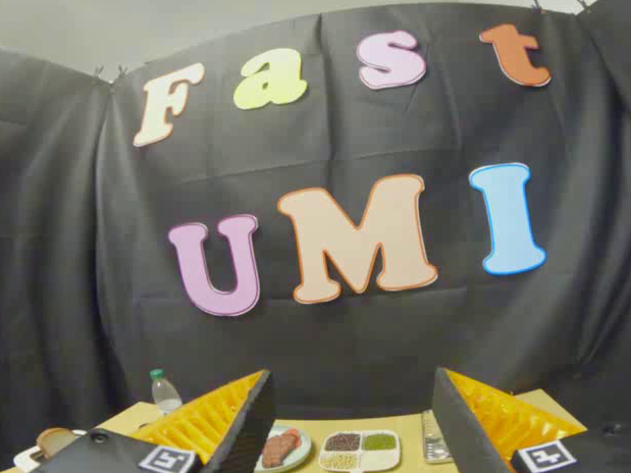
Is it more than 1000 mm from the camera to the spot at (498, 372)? no
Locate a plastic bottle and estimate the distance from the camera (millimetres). (166, 391), 626 mm
